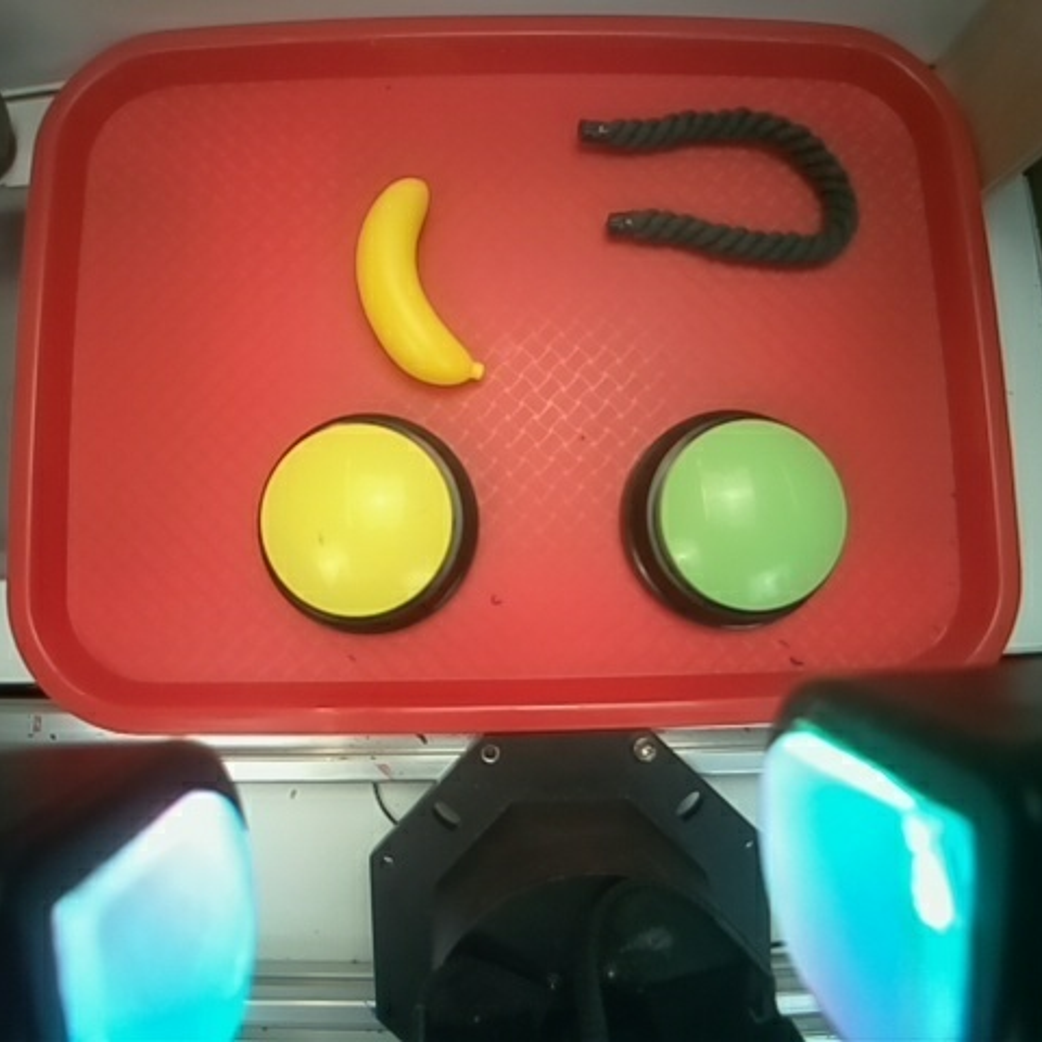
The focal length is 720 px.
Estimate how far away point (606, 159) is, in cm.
30.4
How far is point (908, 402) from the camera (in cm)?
29.8
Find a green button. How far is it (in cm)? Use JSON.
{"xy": [743, 517], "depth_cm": 25.7}
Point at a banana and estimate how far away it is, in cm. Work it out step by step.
Location: (411, 287)
Edges: (379, 196), (437, 385)
Span in the image = √((437 − 379)² + (385 − 196)²) = 198 px
Actual span ≈ 7.9 cm
Distance = focal length × actual span / span in the image = 720 × 7.9 / 198 = 28.7 cm
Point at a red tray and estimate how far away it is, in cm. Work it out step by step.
Location: (179, 650)
Edges: (18, 376), (1001, 376)
Span in the image = 1001 − 18 = 983 px
Actual span ≈ 40.3 cm
Distance = focal length × actual span / span in the image = 720 × 40.3 / 983 = 29.5 cm
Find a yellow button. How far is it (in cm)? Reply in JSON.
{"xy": [367, 524], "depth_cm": 25.9}
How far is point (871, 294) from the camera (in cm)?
30.2
